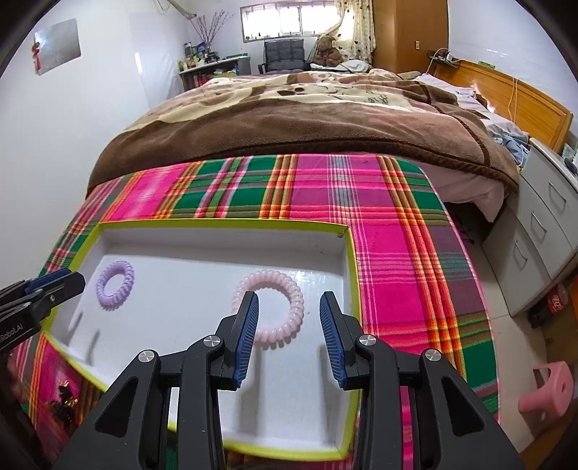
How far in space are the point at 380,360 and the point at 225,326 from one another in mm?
66

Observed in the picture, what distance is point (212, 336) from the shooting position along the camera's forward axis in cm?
8.1

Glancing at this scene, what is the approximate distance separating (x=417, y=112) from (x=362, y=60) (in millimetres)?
2046

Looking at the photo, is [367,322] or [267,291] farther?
[267,291]

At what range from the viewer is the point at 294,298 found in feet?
0.505

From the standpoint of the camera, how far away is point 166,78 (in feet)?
5.194

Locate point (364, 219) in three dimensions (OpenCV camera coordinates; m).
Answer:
(0.076, -0.022, 0.209)

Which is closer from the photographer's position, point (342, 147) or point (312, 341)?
point (312, 341)

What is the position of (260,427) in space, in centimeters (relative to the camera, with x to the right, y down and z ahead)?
(-1.7, 11.3, 10.0)

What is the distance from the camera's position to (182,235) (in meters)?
0.189

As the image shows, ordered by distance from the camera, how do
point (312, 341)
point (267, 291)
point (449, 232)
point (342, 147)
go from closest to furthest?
point (312, 341), point (267, 291), point (449, 232), point (342, 147)

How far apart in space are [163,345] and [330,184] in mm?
232

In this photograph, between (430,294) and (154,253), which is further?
(154,253)

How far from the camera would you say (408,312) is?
142 mm

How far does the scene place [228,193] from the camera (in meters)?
0.252

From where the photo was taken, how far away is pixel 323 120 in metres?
0.563

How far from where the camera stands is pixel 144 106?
141.2 cm

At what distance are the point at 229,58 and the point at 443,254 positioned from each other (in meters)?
2.953

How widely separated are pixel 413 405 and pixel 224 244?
176 millimetres

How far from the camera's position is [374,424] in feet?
0.134

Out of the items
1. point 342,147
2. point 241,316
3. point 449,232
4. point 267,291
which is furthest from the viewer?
point 342,147

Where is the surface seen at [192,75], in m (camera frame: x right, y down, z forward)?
(-1.116, -1.966, 1.895)

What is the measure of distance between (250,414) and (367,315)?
10.5 centimetres
